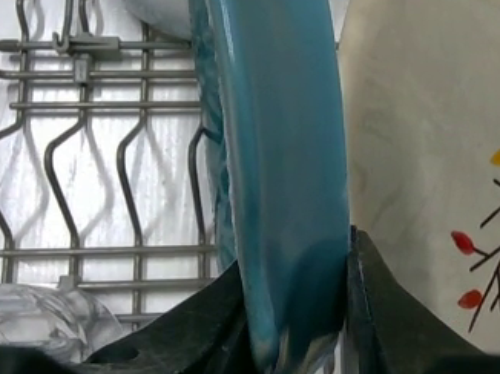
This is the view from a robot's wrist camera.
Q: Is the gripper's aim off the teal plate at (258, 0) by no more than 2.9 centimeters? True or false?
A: False.
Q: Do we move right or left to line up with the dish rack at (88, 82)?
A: Left.
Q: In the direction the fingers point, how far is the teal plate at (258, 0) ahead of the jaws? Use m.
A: 0.006 meters.
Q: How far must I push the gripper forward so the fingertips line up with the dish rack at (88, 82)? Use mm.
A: 140 millimeters.
